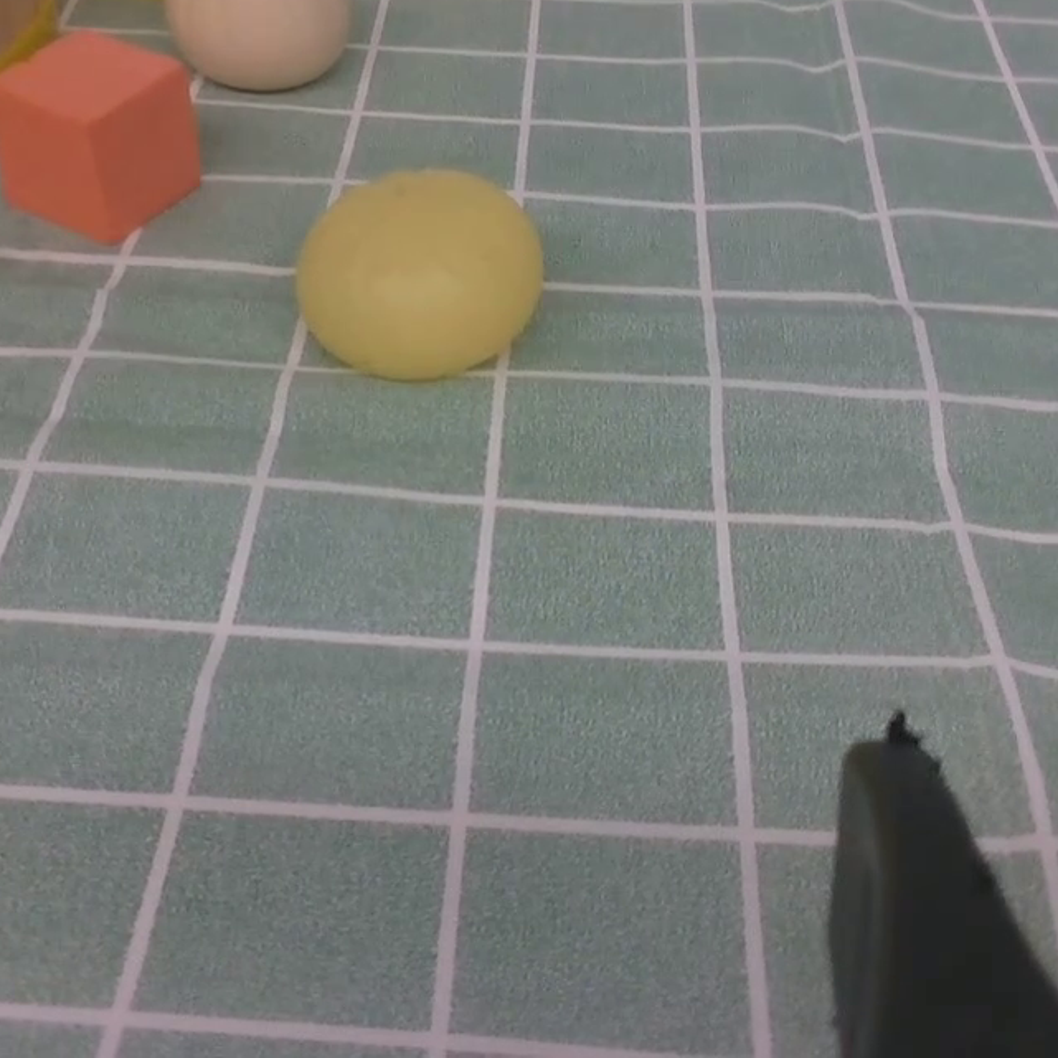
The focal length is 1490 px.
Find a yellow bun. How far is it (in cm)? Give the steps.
Pixel: (418, 259)
Edges: (296, 275), (543, 275)
Span in the image = 543 - 296 = 247 px
True span ≈ 5.1 cm
Distance = focal length * true span / span in the image = 1490 * 5.1 / 247 = 30.8 cm
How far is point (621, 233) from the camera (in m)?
0.373
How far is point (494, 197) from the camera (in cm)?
31.1
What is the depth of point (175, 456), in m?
0.298
